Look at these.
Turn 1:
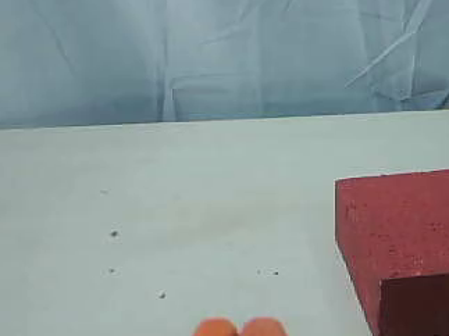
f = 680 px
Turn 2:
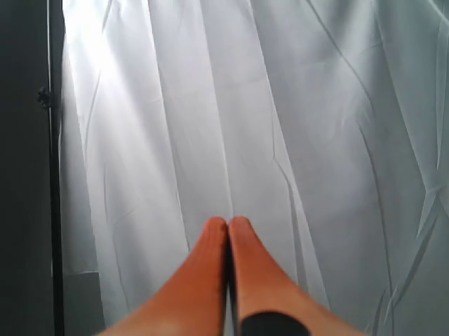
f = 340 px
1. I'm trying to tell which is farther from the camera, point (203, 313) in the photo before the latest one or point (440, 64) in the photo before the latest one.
Point (440, 64) in the photo before the latest one is more distant.
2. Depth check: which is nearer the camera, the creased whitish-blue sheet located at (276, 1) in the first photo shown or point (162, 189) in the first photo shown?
point (162, 189) in the first photo shown
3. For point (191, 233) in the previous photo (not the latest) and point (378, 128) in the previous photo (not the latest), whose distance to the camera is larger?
Point (378, 128) in the previous photo (not the latest) is further away.
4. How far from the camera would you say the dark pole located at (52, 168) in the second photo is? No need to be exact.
Somewhere near 75 cm.
